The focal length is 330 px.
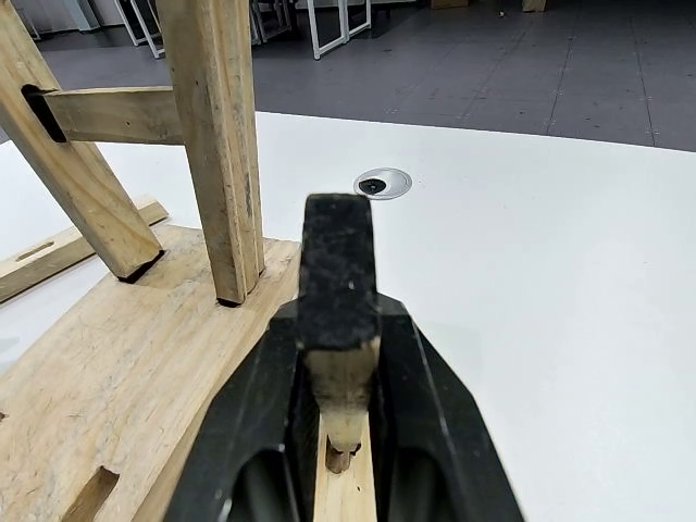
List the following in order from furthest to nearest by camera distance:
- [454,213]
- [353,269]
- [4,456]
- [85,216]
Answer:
[454,213] → [85,216] → [4,456] → [353,269]

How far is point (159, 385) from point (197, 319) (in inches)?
1.72

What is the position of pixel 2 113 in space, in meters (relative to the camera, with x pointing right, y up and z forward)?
(-0.184, 0.091, 0.172)

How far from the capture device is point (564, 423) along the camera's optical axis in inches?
6.54

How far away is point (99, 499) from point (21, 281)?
226mm

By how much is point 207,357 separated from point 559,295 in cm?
22.4

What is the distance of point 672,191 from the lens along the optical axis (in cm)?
27.0

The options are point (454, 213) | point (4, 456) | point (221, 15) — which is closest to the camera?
point (221, 15)

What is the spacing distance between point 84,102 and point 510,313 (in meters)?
0.27

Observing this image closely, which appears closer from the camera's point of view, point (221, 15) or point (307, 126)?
point (221, 15)

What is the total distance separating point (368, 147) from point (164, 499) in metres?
0.37

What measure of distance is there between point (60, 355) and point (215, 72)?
19.2 cm

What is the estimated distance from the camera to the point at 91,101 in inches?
6.45

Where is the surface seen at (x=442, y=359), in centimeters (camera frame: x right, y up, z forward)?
(2.1, -1.7, 7.1)

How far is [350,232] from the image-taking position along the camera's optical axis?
0.07 m

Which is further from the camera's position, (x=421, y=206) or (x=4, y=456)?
(x=421, y=206)

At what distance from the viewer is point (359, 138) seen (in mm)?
404

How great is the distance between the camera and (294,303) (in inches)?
3.47

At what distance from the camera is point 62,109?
0.568 ft

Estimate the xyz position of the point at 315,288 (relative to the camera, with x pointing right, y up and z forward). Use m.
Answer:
(-0.005, -0.001, 0.063)

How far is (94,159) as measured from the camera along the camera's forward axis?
204 mm

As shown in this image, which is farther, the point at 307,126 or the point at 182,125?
the point at 307,126

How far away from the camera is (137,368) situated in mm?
187
